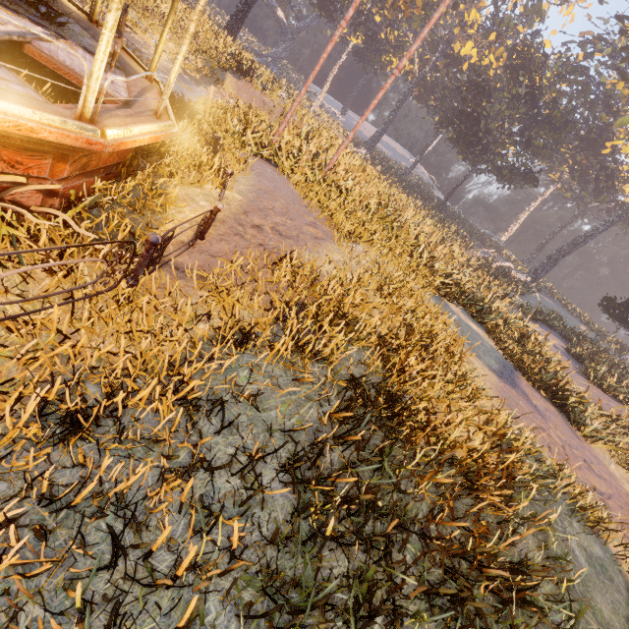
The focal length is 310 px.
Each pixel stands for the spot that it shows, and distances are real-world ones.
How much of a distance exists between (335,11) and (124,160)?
52.0 m

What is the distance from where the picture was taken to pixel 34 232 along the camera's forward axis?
4191mm

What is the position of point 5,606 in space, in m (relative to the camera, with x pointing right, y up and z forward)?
(-1.91, -1.81, 1.94)

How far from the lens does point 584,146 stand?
38.6 meters

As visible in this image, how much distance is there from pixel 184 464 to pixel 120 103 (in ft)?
17.8

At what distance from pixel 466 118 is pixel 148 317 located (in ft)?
129

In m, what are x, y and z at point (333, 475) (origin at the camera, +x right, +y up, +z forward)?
(0.19, -1.55, 3.04)

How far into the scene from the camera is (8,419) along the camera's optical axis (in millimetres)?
2402

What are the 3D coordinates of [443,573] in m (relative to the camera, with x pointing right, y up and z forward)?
(1.21, -2.43, 2.96)

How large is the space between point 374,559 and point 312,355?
2.28 meters

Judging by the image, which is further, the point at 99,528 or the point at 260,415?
the point at 260,415

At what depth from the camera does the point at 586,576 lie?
3.86 metres

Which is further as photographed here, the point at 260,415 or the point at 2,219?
the point at 2,219

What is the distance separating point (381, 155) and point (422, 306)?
59170 mm

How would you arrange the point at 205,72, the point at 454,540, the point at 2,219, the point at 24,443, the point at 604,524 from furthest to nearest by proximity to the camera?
the point at 205,72, the point at 604,524, the point at 2,219, the point at 454,540, the point at 24,443

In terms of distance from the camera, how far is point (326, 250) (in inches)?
288

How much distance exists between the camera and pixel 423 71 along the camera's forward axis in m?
44.2

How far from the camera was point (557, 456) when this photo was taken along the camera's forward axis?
6414 millimetres

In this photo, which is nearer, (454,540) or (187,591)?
(187,591)

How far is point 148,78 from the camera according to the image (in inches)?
245

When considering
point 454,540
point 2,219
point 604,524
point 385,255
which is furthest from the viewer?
point 385,255

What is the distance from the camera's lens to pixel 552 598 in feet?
10.8

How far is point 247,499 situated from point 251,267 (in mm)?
3713
